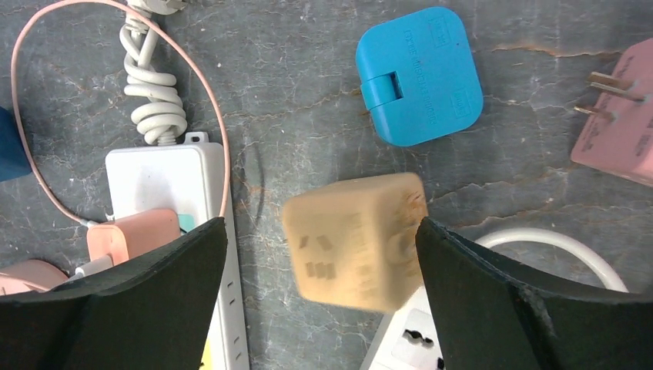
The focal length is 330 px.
Question: With image x growing to the right, if the target is the white power strip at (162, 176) and the gripper is at the pink plug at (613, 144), is the error (target x minus gripper x) positive or negative?
(a) negative
(b) positive
Answer: (a)

Question: Relative to the gripper, which way, right or left in the camera view, is the white power strip's sideways misalignment?
(a) right
(b) left
Answer: (b)

Question: Which direction, right or left, would a camera pan that heads away from the pink plug?
(a) right
(b) left
Answer: (b)

Question: First claim: the white power strip is closer to the camera than the pink plug. Second claim: the pink plug is closer to the camera than the white power strip. Which should be accepted, the first claim or the second claim?
(a) the first claim
(b) the second claim
Answer: (b)

